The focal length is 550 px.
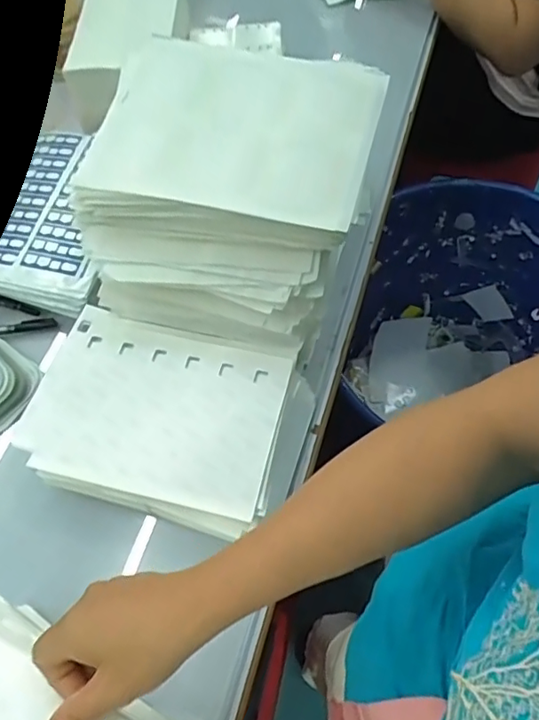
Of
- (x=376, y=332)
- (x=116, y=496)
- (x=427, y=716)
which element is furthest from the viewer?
(x=376, y=332)

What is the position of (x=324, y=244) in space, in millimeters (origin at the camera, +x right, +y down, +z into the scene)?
(54, -113, 542)

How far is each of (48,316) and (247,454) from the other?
1.031 feet

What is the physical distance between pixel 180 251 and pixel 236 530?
0.908 ft

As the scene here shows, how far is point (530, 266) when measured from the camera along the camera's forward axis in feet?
3.507

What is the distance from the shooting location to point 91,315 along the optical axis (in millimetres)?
621

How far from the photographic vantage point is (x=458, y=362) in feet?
4.244

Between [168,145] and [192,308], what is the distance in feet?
0.606

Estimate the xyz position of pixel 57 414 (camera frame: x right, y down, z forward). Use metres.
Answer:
(-0.213, 0.055, 0.555)

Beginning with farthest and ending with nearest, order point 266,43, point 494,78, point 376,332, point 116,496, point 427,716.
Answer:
1. point 376,332
2. point 494,78
3. point 266,43
4. point 116,496
5. point 427,716

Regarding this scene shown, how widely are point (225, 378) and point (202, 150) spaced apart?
249 mm

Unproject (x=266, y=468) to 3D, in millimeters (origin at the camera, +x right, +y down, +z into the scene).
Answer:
(-2, 102, 521)

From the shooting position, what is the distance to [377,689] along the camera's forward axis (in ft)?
1.247

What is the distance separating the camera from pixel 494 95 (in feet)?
3.369

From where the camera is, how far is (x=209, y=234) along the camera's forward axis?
21.88 inches

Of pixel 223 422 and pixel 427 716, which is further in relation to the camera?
pixel 223 422

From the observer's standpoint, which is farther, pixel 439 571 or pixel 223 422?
pixel 223 422

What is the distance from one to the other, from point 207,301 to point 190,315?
26 millimetres

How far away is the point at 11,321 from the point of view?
67.4cm

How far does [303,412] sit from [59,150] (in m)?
0.480

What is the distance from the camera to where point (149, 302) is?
1.973ft

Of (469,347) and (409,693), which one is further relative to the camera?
(469,347)

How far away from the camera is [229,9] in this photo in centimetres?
127.0
